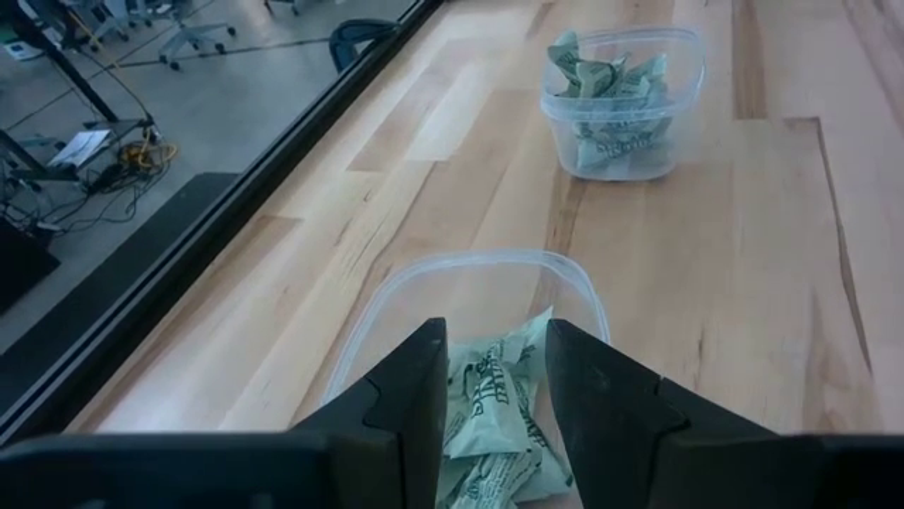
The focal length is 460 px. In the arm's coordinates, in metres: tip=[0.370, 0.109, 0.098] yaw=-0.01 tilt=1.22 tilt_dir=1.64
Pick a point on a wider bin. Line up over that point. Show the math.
Wider bin: at (575, 113)
Spot straight below the gripper: (532, 460)
Error right in the image ≈ 0.047 m
Error up in the image ≈ 0.158 m
Image right, in the arm's axes = (cos(yaw), sin(yaw)) = (cos(-0.01), sin(-0.01)) = (1.000, -0.010)
Image up, in the arm's axes = (-sin(yaw), cos(yaw)) = (0.010, 1.000)
Move = error right · image right + error up · image up = 0.047 · (1.000, -0.010) + 0.158 · (0.010, 1.000) = (0.049, 0.158) m
New position = tip + move = (0.370, 0.109) + (0.049, 0.158) = (0.419, 0.267) m
Length of the move = √(0.049² + 0.158²) = 0.165 m
Already lined up (within 0.02 m)? 0.165 ≥ 0.02, so no
